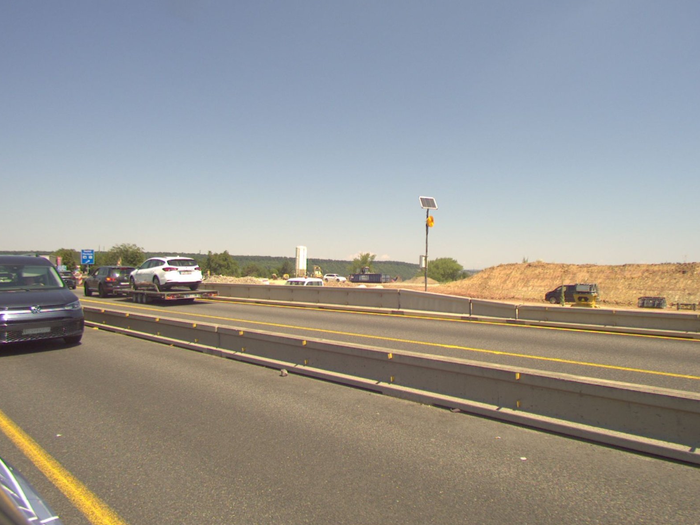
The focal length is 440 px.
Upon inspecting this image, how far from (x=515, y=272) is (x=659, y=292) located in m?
17.1

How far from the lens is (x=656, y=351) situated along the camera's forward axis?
288 inches

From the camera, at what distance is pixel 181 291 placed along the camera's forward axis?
21.0m

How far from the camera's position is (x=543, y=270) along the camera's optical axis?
55.5 meters

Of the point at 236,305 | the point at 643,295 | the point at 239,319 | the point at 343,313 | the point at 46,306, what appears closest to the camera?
the point at 46,306

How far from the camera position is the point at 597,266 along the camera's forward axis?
2042 inches

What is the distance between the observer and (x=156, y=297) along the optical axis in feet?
59.7

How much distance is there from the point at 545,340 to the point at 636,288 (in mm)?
45638

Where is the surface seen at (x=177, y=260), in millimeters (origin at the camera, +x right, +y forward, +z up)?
(-6968, 18133, 67)

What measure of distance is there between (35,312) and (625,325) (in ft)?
40.9

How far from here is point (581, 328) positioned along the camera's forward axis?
1018cm

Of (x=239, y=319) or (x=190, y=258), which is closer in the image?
(x=239, y=319)

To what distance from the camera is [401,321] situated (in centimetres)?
1226

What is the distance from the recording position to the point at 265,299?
1845cm

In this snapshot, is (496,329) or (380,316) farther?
(380,316)

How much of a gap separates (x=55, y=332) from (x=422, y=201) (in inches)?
406

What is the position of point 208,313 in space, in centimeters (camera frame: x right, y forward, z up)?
(-486, 1533, -170)

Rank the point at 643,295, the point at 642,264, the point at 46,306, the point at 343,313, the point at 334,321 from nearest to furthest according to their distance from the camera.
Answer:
the point at 46,306 < the point at 334,321 < the point at 343,313 < the point at 643,295 < the point at 642,264

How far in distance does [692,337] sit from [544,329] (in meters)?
2.77

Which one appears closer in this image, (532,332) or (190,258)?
(532,332)

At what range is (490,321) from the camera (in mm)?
11512

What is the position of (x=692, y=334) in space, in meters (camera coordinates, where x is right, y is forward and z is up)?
(6.88, 8.66, -1.41)

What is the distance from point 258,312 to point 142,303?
7.10 meters
